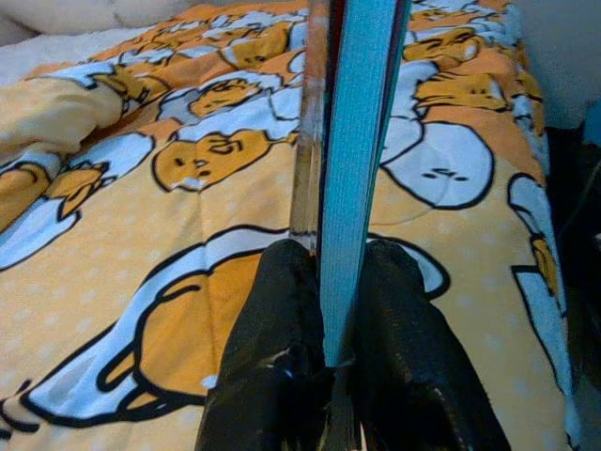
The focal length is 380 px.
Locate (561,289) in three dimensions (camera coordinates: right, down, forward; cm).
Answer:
(21.5, 5.5, 31.2)

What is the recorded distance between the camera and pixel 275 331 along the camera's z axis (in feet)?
0.20

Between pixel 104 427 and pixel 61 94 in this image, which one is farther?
pixel 61 94

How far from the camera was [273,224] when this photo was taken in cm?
31.7

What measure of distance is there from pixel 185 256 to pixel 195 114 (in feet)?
1.05

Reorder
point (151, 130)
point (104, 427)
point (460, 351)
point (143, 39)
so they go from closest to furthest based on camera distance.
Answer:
point (460, 351)
point (104, 427)
point (151, 130)
point (143, 39)

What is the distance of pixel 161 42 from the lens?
0.97 m

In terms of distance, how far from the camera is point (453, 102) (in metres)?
0.45

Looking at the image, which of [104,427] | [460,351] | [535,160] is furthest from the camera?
[535,160]

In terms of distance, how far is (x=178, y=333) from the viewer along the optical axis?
253 millimetres

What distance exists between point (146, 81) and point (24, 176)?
0.30 meters

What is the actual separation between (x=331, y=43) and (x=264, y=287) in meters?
0.05

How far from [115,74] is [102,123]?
79 millimetres

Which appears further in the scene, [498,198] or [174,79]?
[174,79]

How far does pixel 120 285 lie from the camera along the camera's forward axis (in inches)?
11.69

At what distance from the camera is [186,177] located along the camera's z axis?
409 mm

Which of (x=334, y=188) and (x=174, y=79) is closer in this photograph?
(x=334, y=188)

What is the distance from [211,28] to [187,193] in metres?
0.81

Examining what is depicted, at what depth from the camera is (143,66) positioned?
778mm

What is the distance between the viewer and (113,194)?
0.40 m

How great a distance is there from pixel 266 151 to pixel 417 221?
19.3 cm

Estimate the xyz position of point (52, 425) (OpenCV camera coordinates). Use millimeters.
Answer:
(-148, 120, 228)

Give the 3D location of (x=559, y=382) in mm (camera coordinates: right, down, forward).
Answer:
(167, 103, 245)
